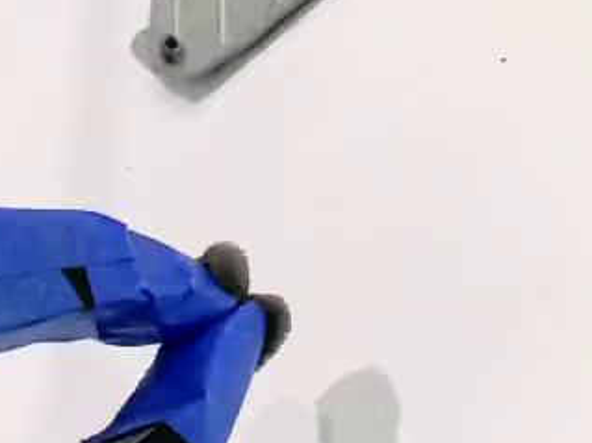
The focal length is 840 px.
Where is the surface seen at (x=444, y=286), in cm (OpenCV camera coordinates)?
(2.6, 1.2, 14.8)

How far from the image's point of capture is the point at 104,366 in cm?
23.1

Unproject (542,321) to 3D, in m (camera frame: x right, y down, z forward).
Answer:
(0.039, 0.016, 0.131)

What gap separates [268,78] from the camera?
215 mm

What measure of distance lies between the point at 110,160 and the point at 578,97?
173 mm

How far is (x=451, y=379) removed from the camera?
140mm

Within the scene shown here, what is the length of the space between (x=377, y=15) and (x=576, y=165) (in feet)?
0.230

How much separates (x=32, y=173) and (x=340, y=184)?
18.6cm

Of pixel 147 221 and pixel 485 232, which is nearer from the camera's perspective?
pixel 485 232

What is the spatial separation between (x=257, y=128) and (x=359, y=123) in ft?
0.127

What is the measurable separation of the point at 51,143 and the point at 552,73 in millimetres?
226

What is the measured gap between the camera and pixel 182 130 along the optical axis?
24.2 centimetres

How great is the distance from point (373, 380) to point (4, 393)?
0.536ft

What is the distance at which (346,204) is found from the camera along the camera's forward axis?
176 millimetres

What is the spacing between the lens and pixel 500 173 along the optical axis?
0.481 feet

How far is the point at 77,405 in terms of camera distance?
23.6cm

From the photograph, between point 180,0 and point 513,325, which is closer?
point 513,325

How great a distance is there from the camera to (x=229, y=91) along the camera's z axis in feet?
0.750

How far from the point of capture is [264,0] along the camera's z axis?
226 mm

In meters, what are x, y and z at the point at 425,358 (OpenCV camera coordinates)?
(0.023, 0.024, 0.146)

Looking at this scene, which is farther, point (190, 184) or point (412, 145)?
point (190, 184)
